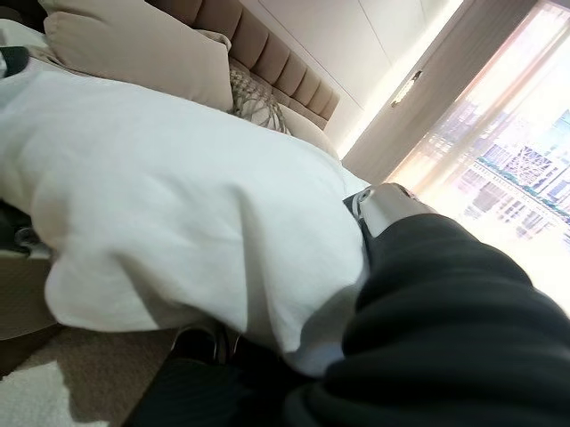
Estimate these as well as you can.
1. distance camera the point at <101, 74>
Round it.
28 inches
